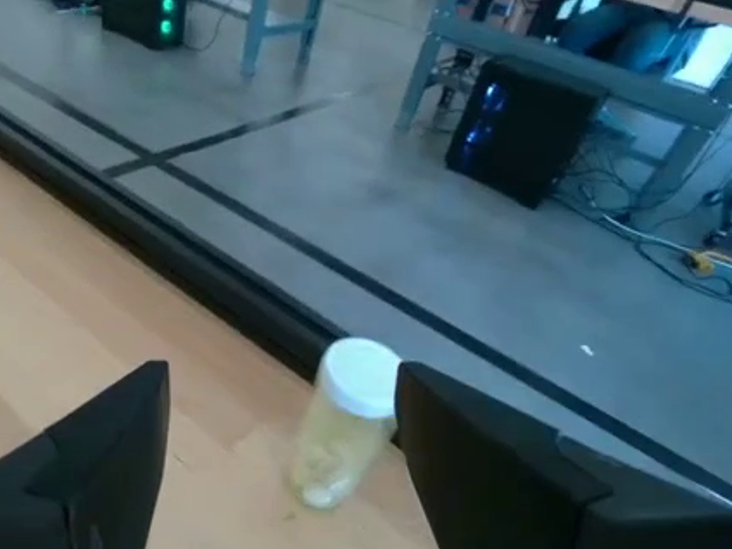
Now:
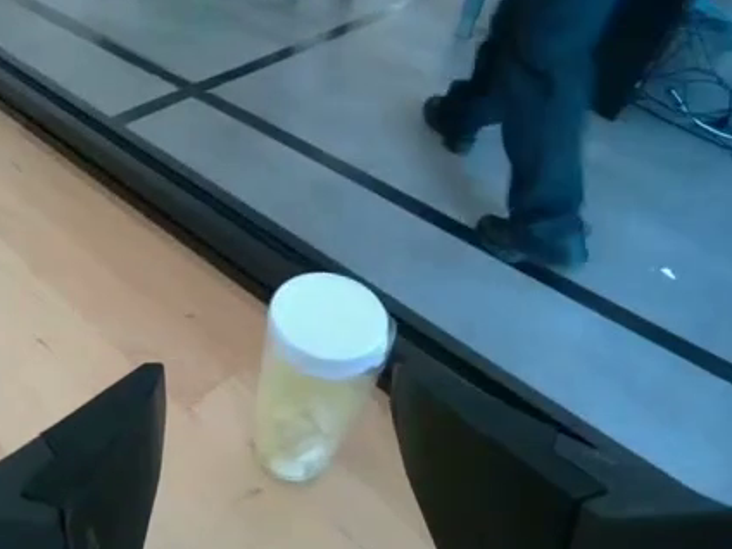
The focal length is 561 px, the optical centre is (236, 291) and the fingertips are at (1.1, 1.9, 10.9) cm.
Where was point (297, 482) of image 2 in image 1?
[326, 509]
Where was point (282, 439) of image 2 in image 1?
[313, 472]
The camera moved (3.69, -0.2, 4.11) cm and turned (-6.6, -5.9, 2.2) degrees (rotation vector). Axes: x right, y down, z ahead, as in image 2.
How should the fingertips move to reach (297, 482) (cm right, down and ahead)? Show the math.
In image 1: (326, 509)
Lens distortion: small
Without the rotation = (326, 509) rotated by (6.6, 5.9, -2.2) degrees = (389, 437)
Shift in x = 389 − 297 = 92 px
Pixels from centre = 389 − 236 = 153 px
Depth = (focal length × move right − pixels from centre × move ahead) ÷ shift = (561 × 3.69 − 153 × 4.11) ÷ 92 = (2070.09 − 628.83) ÷ 92 = 1441.26 ÷ 92 = 15.7 cm
Right of the camera = (x − centre x) × depth ÷ focal length = (297 − 236) × 15.7 ÷ 561 = 1.7 cm
Down from the camera = (y − centre y) × depth ÷ focal length = (482 − 291) × 15.7 ÷ 561 = 5.3 cm
Offset = (right, down, depth) − fingertips = (1.7, 5.3, 15.7) − (1.1, 1.9, 10.9) = (0.6, 3.4, 4.8) cm
Between the fingers? no
